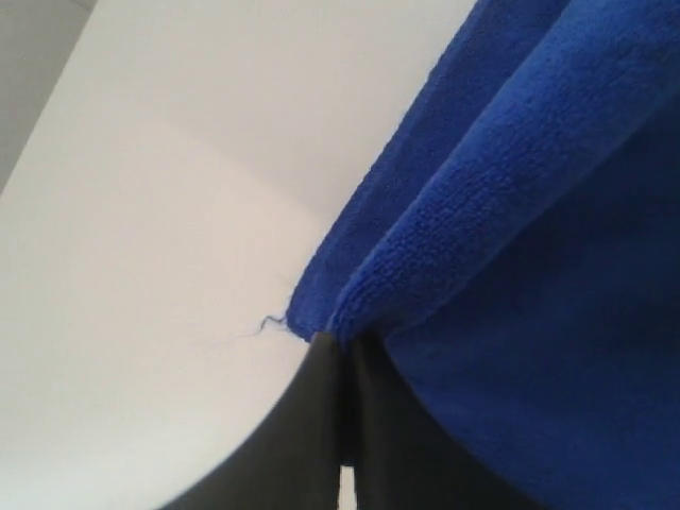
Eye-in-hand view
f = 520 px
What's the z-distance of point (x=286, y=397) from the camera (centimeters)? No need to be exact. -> approximately 9 cm
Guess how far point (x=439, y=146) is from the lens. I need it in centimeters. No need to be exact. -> approximately 19 cm
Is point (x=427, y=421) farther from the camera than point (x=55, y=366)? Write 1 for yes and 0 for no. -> 0
